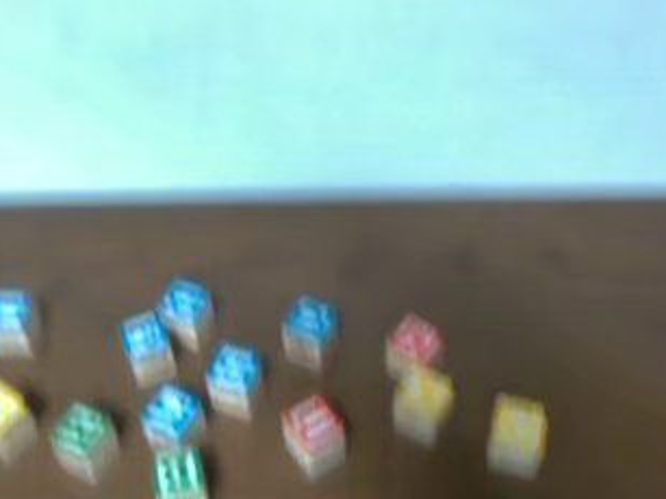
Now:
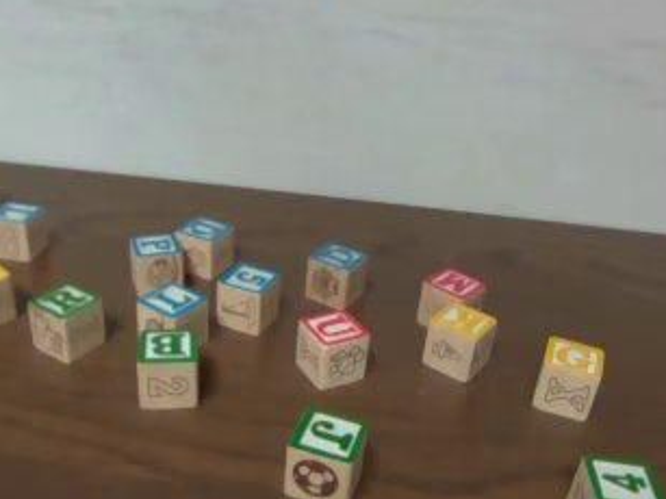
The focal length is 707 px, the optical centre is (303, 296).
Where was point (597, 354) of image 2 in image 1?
[540, 422]
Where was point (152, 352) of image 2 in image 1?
[167, 490]
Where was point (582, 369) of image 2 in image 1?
[526, 442]
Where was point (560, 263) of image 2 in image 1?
[517, 262]
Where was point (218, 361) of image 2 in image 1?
[219, 454]
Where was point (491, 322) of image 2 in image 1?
[448, 393]
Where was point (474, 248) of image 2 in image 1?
[435, 254]
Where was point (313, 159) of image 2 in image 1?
[273, 171]
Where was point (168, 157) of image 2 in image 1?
[132, 183]
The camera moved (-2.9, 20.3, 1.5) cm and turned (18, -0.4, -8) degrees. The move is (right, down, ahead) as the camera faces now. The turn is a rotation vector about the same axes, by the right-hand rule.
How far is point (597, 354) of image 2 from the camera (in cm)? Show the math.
Same point in image 1: (540, 422)
Lens distortion: small
With the camera's turn undone = (540, 422) rotated by (-18, 0.4, 8) degrees = (536, 712)
Parallax in y = 712 - 354 = 358 px
Pixels from centre = 712 - 296 = 416 px
Depth = (focal length · move down - pixels from centre · move ahead) / parallax = (707 · 20.3 - 416 · 1.5) / 358 = (14352.1 - 624) / 358 = 13728.1 / 358 = 38.3 cm
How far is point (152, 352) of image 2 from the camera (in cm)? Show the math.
Same point in image 1: (167, 490)
Lens distortion: small
With the camera's turn undone = (167, 490) rotated by (-18, 0.4, 8) degrees = (106, 734)
Parallax in y = 734 - 352 = 382 px
Pixels from centre = 734 - 296 = 438 px
Depth = (focal length · move down - pixels from centre · move ahead) / parallax = (707 · 20.3 - 438 · 1.5) / 382 = (14352.1 - 657) / 382 = 13695.1 / 382 = 35.9 cm
